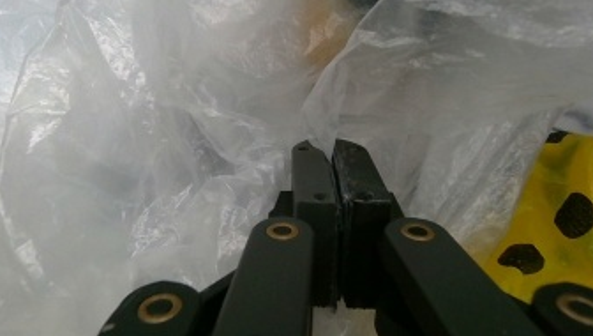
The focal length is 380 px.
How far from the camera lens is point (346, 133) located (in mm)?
129

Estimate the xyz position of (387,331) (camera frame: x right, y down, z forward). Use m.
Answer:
(0.018, 0.033, 0.078)

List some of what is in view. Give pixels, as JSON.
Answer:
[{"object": "yellow pouch", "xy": [572, 220]}, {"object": "crumpled clear plastic bag", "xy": [115, 131]}]

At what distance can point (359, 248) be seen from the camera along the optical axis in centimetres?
8.2

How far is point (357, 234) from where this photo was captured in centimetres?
8.1

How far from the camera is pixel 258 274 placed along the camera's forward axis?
6.2 cm

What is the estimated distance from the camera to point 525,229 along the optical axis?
0.325ft

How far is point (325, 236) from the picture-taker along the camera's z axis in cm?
8.1

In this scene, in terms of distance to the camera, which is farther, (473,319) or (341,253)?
(341,253)

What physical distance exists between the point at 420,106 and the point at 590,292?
82 mm

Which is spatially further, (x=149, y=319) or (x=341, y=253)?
(x=341, y=253)

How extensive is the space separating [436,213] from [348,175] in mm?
35

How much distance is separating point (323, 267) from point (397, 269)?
0.72 inches

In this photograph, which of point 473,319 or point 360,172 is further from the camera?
point 360,172

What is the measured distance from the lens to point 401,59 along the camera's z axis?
0.440 ft

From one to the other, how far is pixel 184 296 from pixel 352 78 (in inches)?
3.65

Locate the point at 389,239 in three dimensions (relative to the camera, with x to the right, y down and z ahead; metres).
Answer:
(0.017, 0.013, 0.072)

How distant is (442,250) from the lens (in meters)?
0.07
